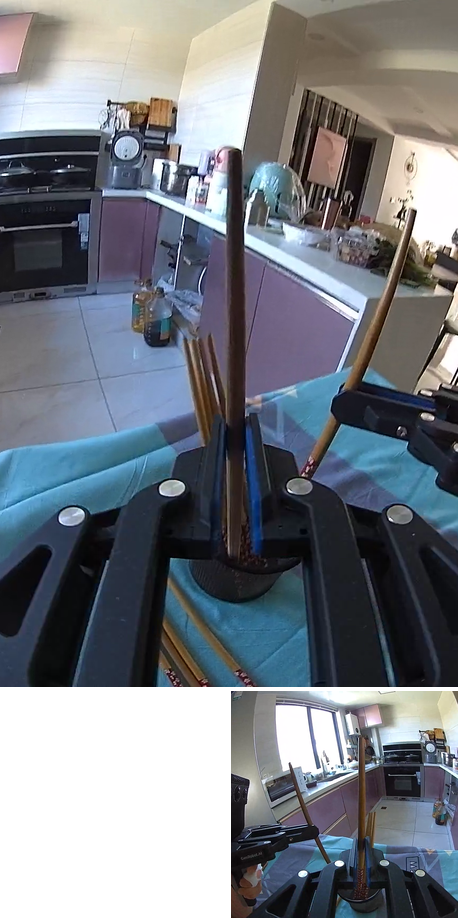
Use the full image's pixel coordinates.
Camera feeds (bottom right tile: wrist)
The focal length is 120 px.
Q: Tell me the distance from the viewpoint to the cup at column 365, row 906. In m, please. Return JSON.
A: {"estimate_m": 0.15}
Q: please estimate depth for the spot at pixel column 273, row 745
In m, please. Return JSON.
A: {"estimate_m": 1.01}
Q: Now determine: the spot at pixel column 438, row 796 or the spot at pixel column 282, row 883, which is farther from the camera? Return JSON.
A: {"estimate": "spot at pixel column 438, row 796"}
Q: please estimate depth for the spot at pixel column 426, row 788
In m, please. Return JSON.
A: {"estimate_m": 1.80}
Q: Is the spot at pixel column 308, row 747 more in the foreground than the spot at pixel column 382, row 795? Return JSON.
A: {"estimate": true}
Q: If you measured straight from the spot at pixel column 438, row 796 to the cup at column 365, row 906 with a ruler, what would you get, in m? Return JSON.
A: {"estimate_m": 2.37}
Q: Checking: how far is the spot at pixel column 291, row 726 from my camera right now, in m? Return JSON.
A: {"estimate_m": 1.26}
